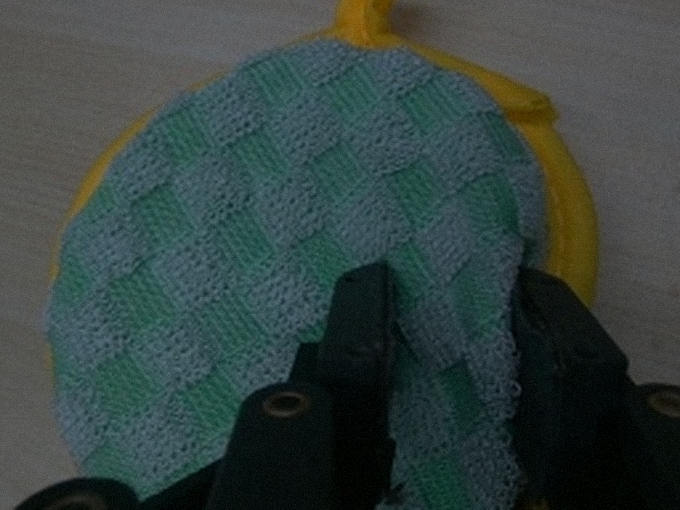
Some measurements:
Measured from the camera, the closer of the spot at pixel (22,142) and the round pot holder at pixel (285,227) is the round pot holder at pixel (285,227).
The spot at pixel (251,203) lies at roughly 11.4 cm from the camera.
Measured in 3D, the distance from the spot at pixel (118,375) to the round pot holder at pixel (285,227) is 4.2 cm.
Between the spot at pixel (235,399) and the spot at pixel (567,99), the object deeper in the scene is the spot at pixel (567,99).
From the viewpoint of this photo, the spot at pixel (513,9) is 14.1 cm away.
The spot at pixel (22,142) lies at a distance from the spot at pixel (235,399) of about 11.4 cm.
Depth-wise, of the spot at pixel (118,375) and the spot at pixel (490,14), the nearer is the spot at pixel (118,375).
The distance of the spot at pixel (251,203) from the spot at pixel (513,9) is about 8.3 cm.
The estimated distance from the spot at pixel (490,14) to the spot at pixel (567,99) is 3.0 cm.
